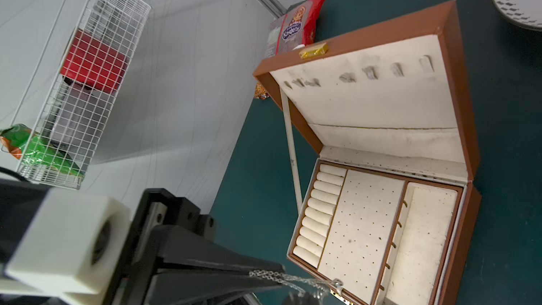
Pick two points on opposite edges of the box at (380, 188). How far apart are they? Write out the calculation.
True size ≈ 23.9 cm
Opposite edges: (303, 202), (475, 171)
Size in the image = √((475 − 303)² + (202 − 171)²) = 175 px
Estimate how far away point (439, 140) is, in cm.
26.5
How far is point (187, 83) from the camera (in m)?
0.696
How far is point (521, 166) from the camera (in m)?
0.284
